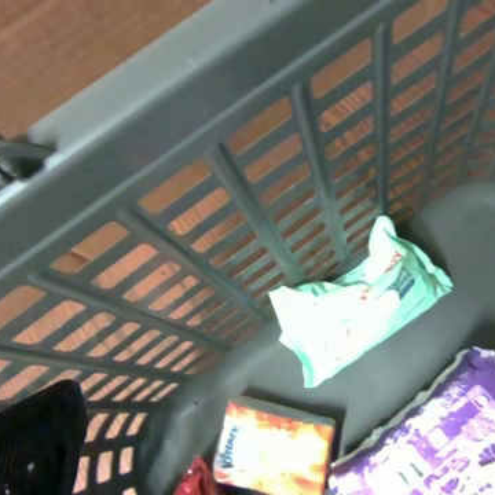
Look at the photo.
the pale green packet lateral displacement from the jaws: right: 1.2 inches
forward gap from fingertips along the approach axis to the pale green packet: 6.9 inches
